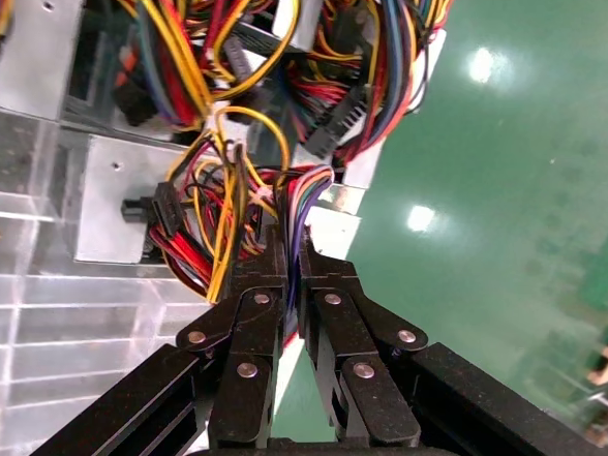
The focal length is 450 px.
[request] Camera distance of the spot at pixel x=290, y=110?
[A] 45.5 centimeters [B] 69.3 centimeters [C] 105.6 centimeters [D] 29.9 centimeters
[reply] [D] 29.9 centimeters
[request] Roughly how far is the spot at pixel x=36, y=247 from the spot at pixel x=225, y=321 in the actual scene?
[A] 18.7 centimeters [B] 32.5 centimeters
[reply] [B] 32.5 centimeters
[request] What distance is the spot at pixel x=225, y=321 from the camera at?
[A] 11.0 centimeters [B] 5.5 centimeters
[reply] [A] 11.0 centimeters
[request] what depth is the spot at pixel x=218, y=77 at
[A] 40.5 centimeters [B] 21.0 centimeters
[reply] [B] 21.0 centimeters
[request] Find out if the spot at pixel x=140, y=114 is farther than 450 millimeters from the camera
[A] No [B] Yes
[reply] [A] No
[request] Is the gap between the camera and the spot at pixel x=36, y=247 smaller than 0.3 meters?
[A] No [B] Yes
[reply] [A] No
